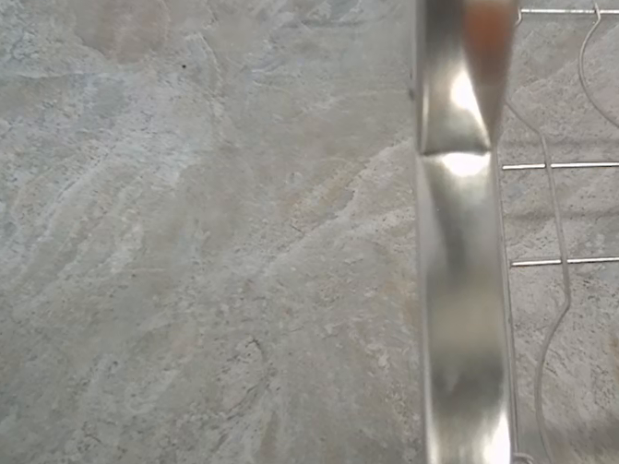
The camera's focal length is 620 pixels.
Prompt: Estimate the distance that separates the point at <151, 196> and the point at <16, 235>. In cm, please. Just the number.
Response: 5.1

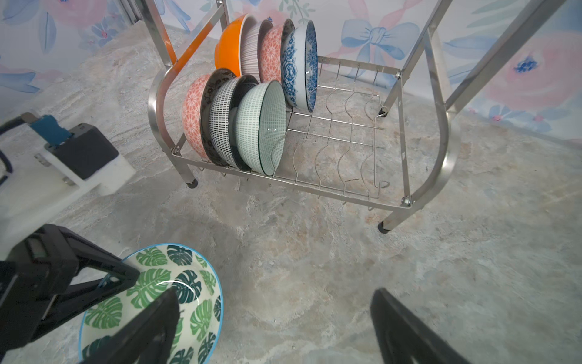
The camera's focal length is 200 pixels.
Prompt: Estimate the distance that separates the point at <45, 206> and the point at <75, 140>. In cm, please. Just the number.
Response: 4.6

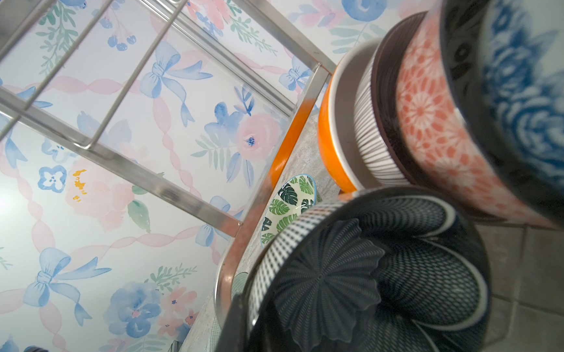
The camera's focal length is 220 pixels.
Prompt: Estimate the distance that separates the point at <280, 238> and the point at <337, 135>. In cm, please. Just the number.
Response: 7.8

